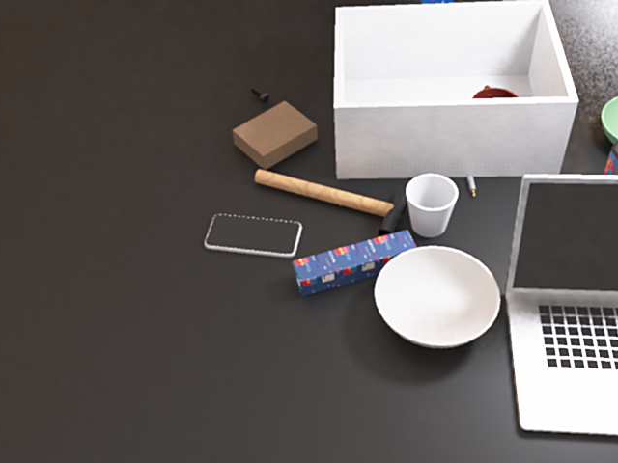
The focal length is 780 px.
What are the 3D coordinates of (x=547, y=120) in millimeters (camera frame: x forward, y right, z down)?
(1319, 401, -188)

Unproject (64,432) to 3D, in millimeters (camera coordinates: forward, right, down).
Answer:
(1124, -357, 294)

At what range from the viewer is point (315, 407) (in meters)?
1.131

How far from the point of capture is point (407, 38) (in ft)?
5.066

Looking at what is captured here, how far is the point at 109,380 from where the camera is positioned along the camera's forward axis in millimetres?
1178

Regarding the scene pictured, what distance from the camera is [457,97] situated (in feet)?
5.147

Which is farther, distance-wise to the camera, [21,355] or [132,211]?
[132,211]

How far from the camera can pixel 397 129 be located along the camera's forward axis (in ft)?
4.413

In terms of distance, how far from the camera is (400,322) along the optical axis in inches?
47.54

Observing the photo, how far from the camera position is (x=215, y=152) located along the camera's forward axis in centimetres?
150.5

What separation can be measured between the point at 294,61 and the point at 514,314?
774 mm

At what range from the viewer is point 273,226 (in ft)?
4.458

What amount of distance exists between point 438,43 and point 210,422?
87.8 centimetres

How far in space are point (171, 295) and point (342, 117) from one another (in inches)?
16.44

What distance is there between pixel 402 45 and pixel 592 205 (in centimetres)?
59.3

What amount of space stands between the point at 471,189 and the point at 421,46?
1.130 ft

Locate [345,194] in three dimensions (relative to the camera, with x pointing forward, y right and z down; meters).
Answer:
(1.377, 0.064, -0.066)

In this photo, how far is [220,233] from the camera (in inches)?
53.29

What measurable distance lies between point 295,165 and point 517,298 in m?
0.485
